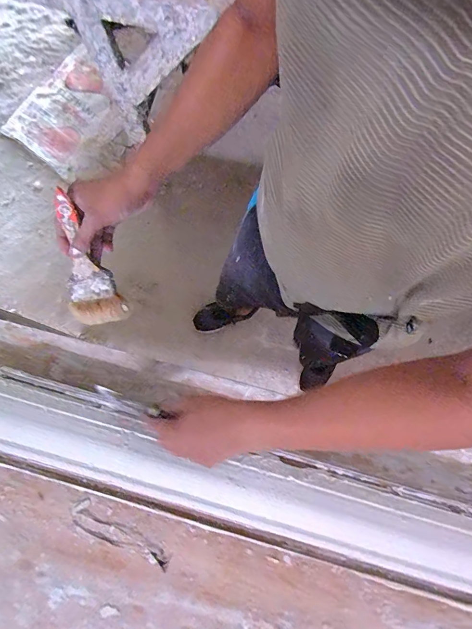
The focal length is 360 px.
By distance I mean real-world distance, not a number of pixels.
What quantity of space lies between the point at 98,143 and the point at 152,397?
1.62 m

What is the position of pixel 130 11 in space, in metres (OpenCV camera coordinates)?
(-0.245, -0.702, 0.831)

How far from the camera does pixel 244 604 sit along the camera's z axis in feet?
1.74

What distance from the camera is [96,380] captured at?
59.5cm

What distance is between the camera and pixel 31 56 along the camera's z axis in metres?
1.91

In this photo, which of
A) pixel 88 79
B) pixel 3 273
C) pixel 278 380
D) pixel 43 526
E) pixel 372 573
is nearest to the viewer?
pixel 372 573

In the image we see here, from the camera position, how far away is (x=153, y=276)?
4.849 ft

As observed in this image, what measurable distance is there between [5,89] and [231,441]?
2270 mm

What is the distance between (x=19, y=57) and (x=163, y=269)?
4.932ft

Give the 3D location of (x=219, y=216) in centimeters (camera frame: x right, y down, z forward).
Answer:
(-7.2, -42.1, 155.0)

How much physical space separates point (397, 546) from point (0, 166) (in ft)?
6.74

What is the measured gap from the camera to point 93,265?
0.51 metres

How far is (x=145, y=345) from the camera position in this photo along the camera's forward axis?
4.789ft

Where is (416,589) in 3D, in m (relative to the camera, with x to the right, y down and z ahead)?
(0.246, 0.375, 0.493)

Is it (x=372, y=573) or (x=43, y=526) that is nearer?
(x=372, y=573)

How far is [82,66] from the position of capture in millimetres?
1837

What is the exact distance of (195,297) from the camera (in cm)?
156.8

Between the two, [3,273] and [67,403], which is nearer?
[67,403]

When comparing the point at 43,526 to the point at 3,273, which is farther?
the point at 3,273

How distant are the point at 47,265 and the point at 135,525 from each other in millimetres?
1353

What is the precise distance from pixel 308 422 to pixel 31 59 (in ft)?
7.89

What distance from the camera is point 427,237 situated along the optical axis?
248 mm

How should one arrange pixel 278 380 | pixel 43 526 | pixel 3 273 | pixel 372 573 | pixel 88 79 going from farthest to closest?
pixel 88 79, pixel 3 273, pixel 278 380, pixel 43 526, pixel 372 573
